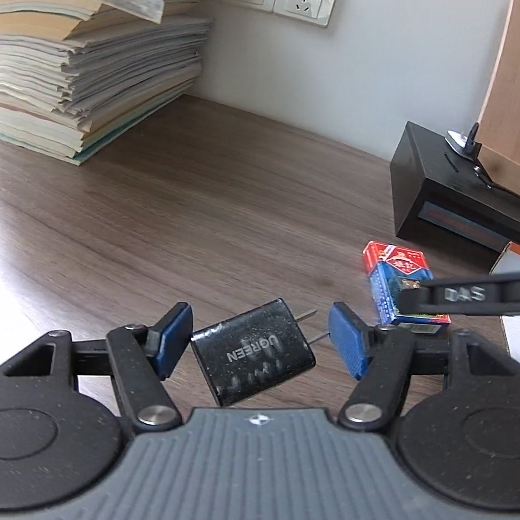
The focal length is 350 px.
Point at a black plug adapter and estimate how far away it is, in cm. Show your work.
Pixel: (253, 351)
Edges: (202, 372), (300, 331)
Size in the image = √((300 - 202)² + (372 - 331)²) = 106 px
Physical size ≈ 3.8 cm
Distance = focal length × physical size / size in the image = 350 × 3.8 / 106 = 12.5 cm
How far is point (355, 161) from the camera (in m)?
0.485
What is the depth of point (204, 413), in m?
0.061
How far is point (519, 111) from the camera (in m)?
0.316
